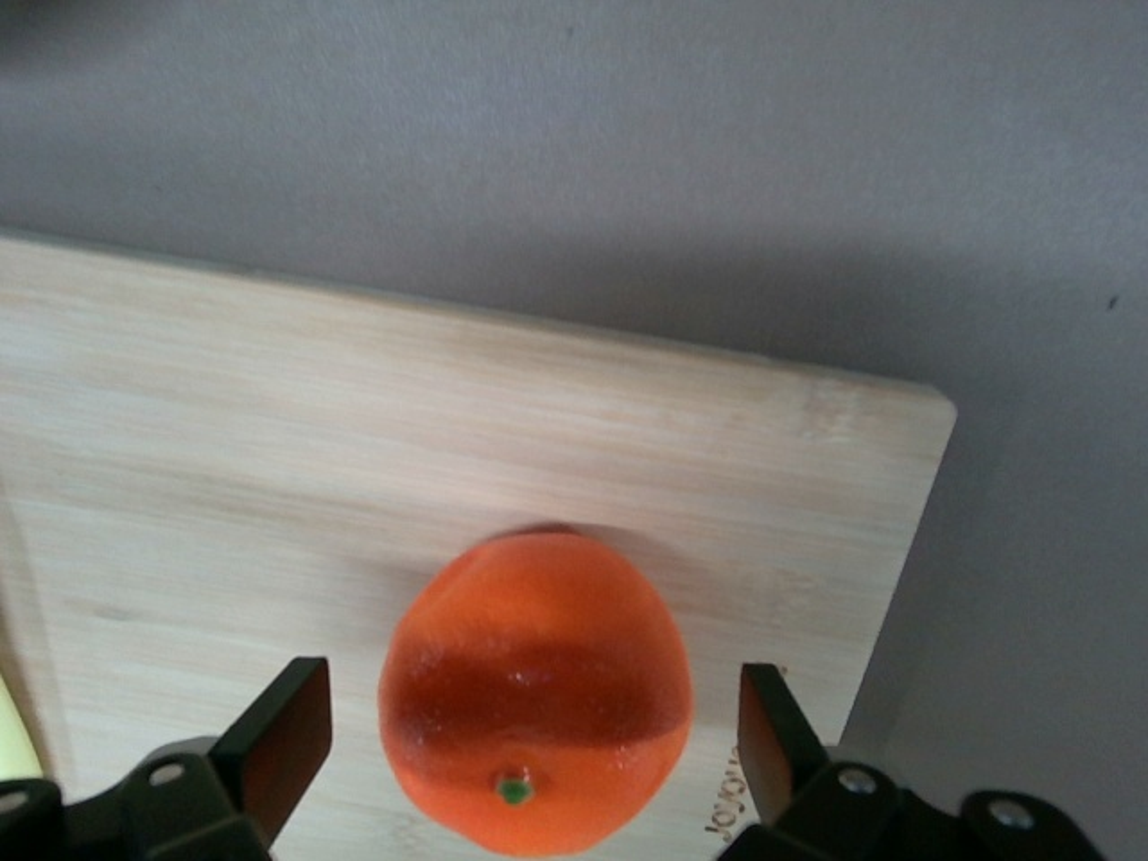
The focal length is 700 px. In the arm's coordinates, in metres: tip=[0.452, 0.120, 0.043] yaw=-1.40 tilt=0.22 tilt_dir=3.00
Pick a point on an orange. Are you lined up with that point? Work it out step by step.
Orange: pixel (535, 691)
Going straight down, the gripper lands at: (535, 701)
Error right in the picture ≈ 0.002 m
Error up in the picture ≈ 0.014 m
Picture right, in the arm's axes = (cos(yaw), sin(yaw)) = (cos(-1.40), sin(-1.40)) = (0.170, -0.985)
Picture up, in the arm's axes = (-sin(yaw), cos(yaw)) = (0.985, 0.170)
Move = error right · picture right + error up · picture up = 0.002 · (0.170, -0.985) + 0.014 · (0.985, 0.170) = (0.014, 0.000) m
New position = tip + move = (0.452, 0.120) + (0.014, 0.000) = (0.466, 0.120) m
Distance to move = √(0.014² + 0.000²) = 0.014 m
Lined up (within 0.02 m)? 0.014 < 0.02, so yes
